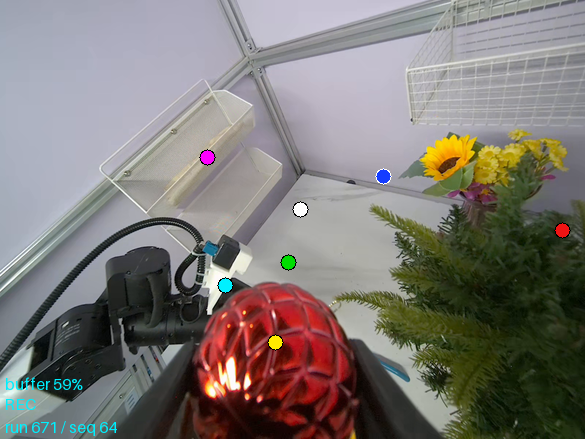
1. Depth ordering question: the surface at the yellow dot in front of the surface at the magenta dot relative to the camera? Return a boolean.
True
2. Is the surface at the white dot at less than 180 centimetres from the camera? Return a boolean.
True
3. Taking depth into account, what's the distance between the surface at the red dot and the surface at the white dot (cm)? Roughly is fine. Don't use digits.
Sixty-five centimetres.
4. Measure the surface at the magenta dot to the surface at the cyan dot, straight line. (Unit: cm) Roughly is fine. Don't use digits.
Twenty-nine centimetres.
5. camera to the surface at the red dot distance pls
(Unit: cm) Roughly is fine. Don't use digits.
Nineteen centimetres.
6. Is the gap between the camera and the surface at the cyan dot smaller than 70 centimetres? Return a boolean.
True
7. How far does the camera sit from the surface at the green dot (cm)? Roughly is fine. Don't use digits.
Seventy centimetres.
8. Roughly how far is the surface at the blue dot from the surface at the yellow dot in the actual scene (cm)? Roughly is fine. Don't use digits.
Seventy-three centimetres.
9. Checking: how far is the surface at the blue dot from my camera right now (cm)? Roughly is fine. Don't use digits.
Seventy-three centimetres.
